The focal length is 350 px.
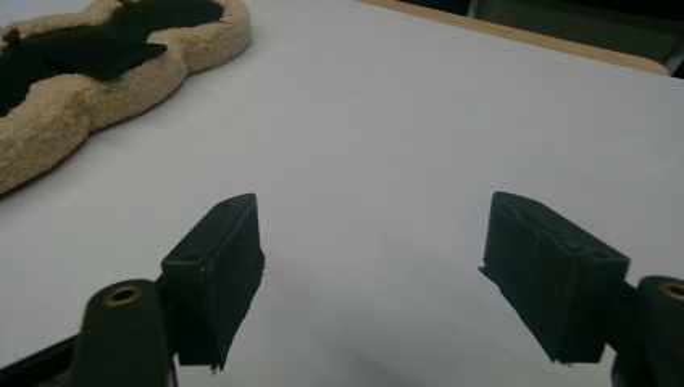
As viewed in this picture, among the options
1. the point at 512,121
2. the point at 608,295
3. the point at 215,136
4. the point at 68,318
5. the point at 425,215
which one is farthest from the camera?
the point at 512,121

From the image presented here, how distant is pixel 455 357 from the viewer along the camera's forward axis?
5.41 inches

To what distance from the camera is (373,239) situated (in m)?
0.174

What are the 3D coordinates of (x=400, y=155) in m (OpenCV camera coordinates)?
(0.038, -0.025, 0.222)

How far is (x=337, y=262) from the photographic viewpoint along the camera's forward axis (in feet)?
0.537

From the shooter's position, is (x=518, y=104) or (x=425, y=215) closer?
(x=425, y=215)

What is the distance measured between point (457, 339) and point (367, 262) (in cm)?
5.0

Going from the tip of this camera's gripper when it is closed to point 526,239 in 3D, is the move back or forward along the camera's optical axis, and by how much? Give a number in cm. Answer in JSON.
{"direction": "back", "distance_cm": 3.2}

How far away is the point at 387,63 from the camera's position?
1.019 ft

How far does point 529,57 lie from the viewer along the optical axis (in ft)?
1.142

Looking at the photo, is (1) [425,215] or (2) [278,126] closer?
(1) [425,215]

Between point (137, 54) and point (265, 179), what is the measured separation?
13.1 cm

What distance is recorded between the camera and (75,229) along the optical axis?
16.5 centimetres

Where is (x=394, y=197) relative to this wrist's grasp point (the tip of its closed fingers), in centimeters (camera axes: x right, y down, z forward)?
(2.1, -0.7, 8.4)

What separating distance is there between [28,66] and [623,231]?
381 mm

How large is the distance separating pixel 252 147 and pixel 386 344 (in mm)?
139

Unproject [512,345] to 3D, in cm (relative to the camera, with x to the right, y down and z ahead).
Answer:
(7.0, 6.2, 14.3)

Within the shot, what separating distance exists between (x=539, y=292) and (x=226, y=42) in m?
0.290

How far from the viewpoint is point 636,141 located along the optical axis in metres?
0.258

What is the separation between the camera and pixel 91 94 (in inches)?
8.27

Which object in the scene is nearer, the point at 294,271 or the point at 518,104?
the point at 294,271

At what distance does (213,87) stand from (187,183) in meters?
0.105

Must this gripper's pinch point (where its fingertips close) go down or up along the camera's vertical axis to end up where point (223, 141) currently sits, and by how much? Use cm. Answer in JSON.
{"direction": "up", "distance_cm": 4.2}

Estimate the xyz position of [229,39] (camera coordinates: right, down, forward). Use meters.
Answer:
(-0.091, -0.128, 0.287)

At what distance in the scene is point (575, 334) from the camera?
0.224 feet

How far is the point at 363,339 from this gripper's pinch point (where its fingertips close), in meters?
0.056

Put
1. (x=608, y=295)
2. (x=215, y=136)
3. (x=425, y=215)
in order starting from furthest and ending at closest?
(x=215, y=136)
(x=425, y=215)
(x=608, y=295)
